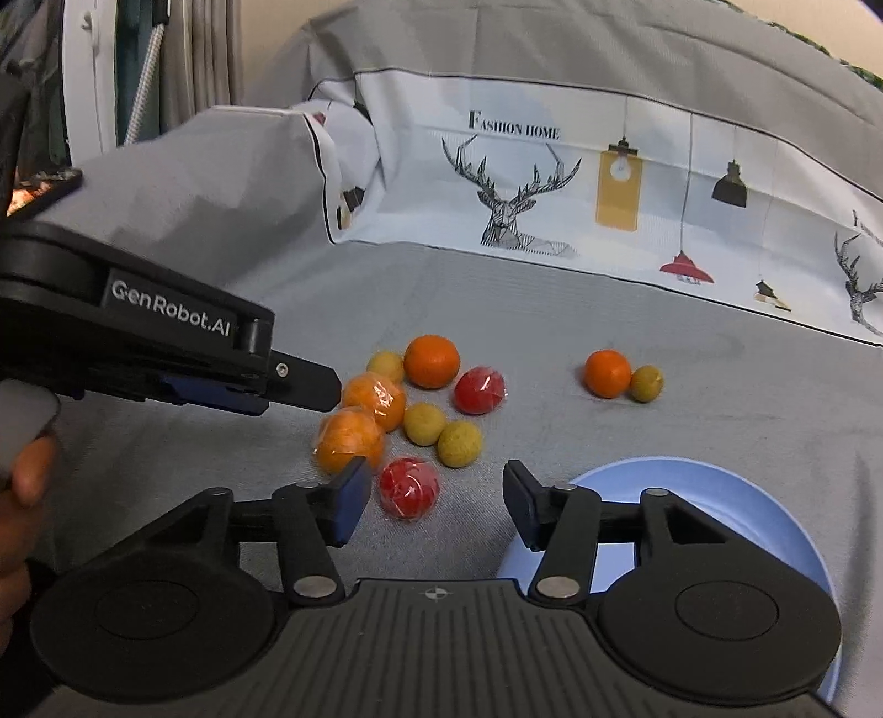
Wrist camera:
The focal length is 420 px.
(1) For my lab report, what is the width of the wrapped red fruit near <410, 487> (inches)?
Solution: 1.2 inches
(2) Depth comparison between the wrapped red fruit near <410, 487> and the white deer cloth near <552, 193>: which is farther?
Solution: The white deer cloth
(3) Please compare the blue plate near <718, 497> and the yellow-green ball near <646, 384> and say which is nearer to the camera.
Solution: The blue plate
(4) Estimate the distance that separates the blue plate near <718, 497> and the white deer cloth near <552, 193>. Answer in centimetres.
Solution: 45.7 centimetres
